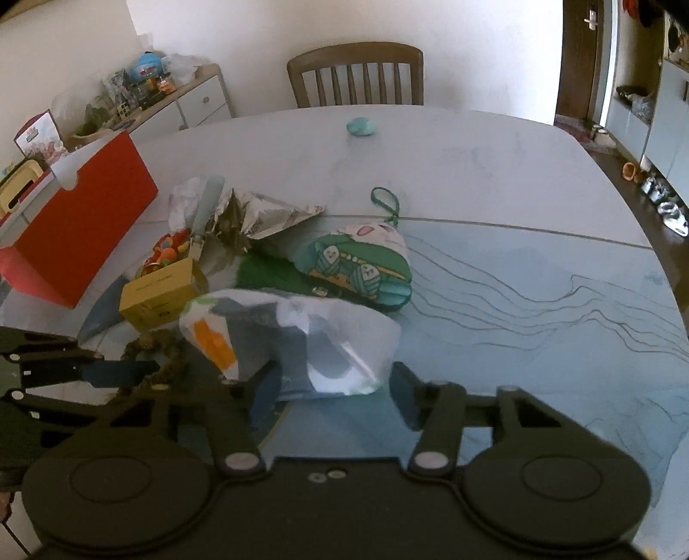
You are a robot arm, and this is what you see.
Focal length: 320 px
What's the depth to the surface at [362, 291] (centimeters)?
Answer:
The camera is 18.5 cm from the surface at [362, 291].
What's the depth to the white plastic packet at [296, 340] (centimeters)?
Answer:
The camera is 13.4 cm from the white plastic packet at [296, 340].
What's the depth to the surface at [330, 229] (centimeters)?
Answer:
The camera is 26.4 cm from the surface at [330, 229].
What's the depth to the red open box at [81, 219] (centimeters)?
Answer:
The camera is 26.2 cm from the red open box at [81, 219].
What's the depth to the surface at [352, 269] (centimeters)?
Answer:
The camera is 18.7 cm from the surface at [352, 269].
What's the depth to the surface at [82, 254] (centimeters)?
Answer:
The camera is 27.0 cm from the surface at [82, 254].
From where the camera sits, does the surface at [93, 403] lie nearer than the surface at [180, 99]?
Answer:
yep
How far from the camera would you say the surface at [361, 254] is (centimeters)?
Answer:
About 18.8 cm.
